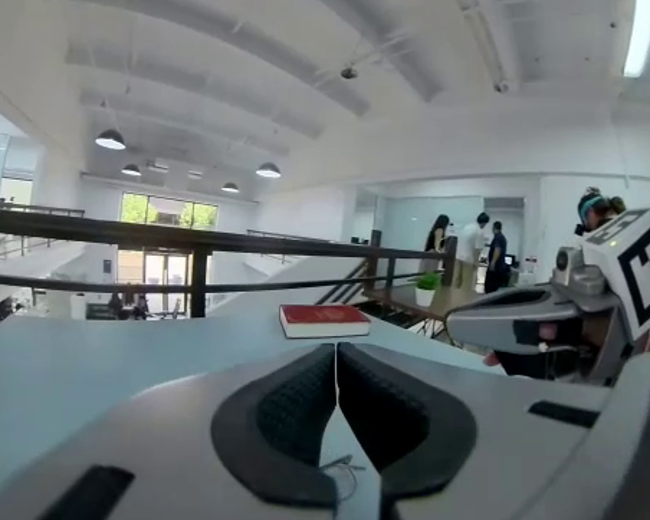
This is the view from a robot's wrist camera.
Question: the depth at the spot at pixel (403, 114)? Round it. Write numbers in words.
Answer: Three hundred forty-eight centimetres.

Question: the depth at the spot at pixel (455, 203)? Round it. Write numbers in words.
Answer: Four hundred twenty-three centimetres.

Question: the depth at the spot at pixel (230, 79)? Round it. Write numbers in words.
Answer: Three hundred seven centimetres.

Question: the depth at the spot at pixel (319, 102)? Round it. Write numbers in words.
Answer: Three hundred seventy-nine centimetres.

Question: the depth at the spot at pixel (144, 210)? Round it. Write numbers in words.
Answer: Four hundred seventy-five centimetres.

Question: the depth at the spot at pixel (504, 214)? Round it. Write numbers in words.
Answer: Three hundred fifty-nine centimetres.

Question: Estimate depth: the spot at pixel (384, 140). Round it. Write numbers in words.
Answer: Three hundred eighty-one centimetres.

